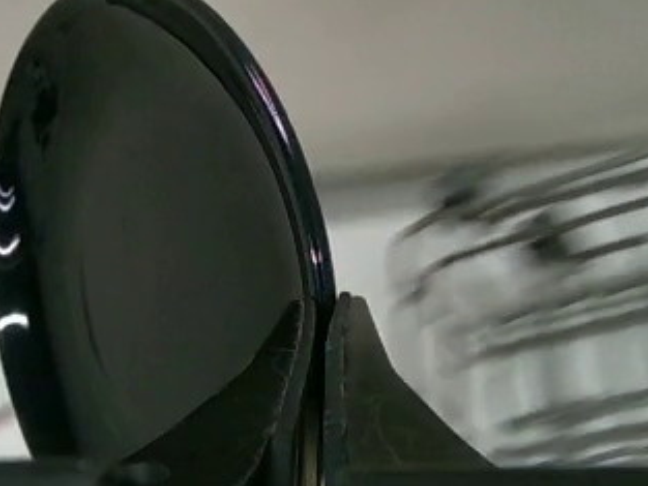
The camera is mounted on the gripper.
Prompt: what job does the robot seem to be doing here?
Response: It looks like it's moving a dark plate to or from a wire dish rack.

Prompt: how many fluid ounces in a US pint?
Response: 16 fl oz

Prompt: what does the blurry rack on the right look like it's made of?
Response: metal wire, maybe coated

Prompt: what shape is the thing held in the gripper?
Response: round and fairly flat, with a rim

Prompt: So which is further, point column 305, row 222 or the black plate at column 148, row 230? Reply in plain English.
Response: Looking at point column 305, row 222 and the black plate at column 148, row 230, the one further back is the black plate at column 148, row 230.

